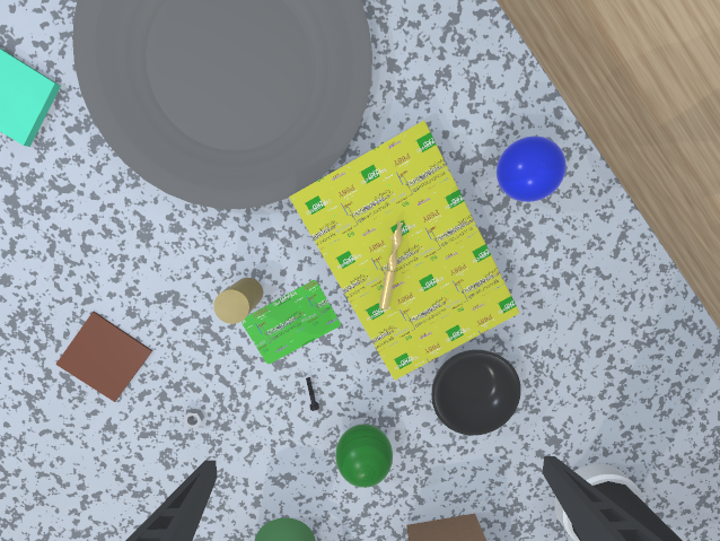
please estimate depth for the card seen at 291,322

38.5 centimeters

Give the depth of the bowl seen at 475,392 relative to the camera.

40.1 centimeters

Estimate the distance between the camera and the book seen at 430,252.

34.7 centimeters

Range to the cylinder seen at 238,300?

32.2 centimeters

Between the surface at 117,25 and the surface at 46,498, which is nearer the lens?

the surface at 117,25

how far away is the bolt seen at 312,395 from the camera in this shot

39.1 centimeters

